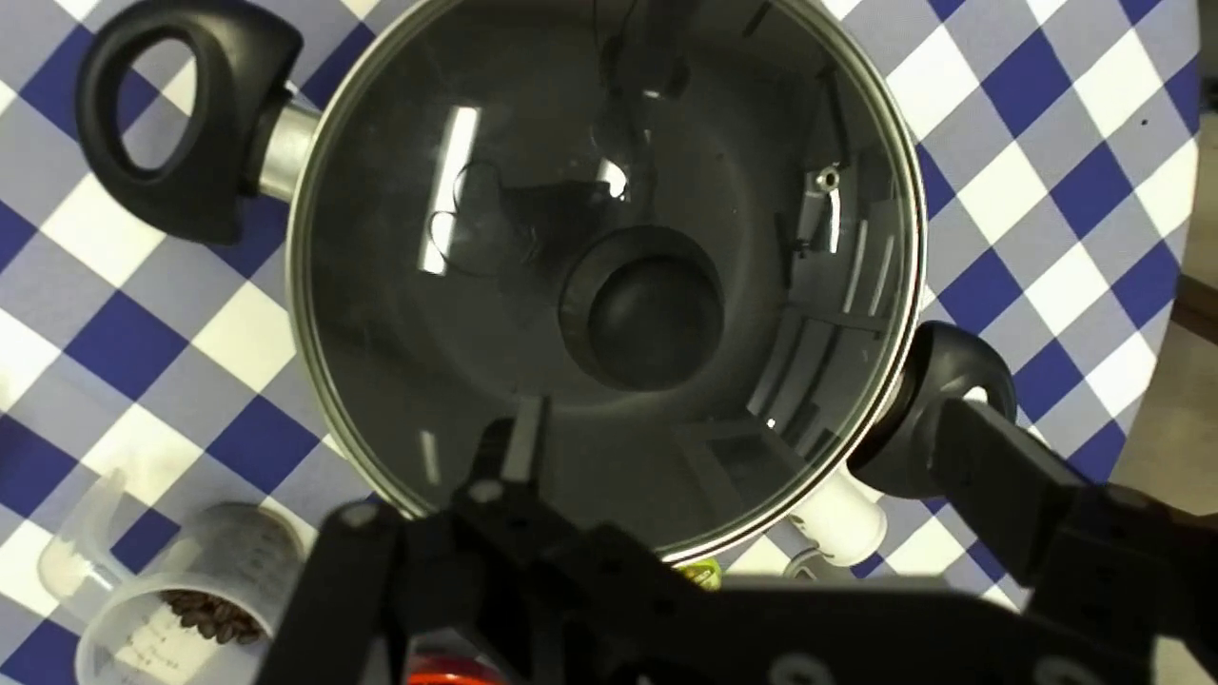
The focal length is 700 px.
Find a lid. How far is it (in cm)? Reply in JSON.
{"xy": [691, 279], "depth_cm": 23.0}
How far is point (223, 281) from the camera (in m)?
0.349
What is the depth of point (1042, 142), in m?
0.401
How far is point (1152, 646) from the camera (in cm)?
8.0
